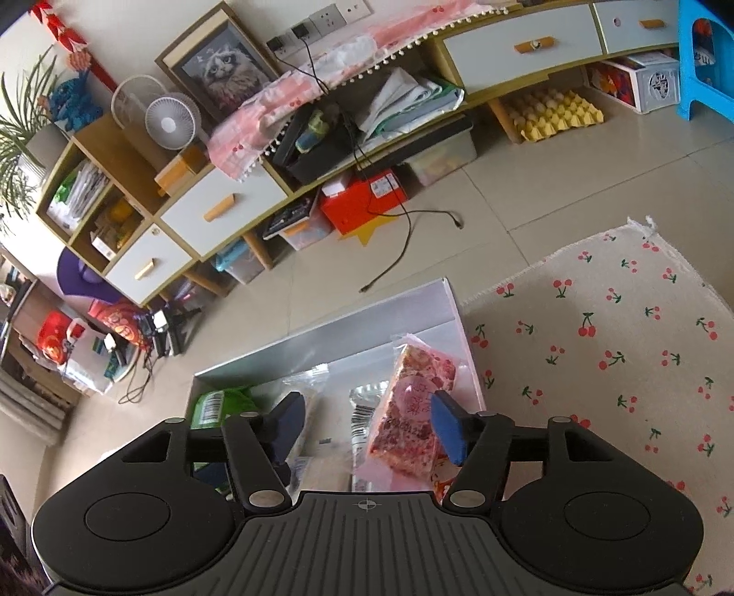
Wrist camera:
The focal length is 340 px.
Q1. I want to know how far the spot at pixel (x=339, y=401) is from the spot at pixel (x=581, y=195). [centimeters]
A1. ~72.1 centimeters

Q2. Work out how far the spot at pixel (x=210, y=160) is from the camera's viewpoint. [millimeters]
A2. It's 826 millimeters away.

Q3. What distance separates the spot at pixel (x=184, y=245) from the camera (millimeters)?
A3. Approximately 950 millimeters.

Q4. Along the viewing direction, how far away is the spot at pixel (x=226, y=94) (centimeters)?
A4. It's roughly 83.6 centimeters from the lens.

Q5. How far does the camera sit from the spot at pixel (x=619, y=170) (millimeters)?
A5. I'd say 613 millimeters.

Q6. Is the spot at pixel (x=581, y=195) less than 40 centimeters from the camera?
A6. no

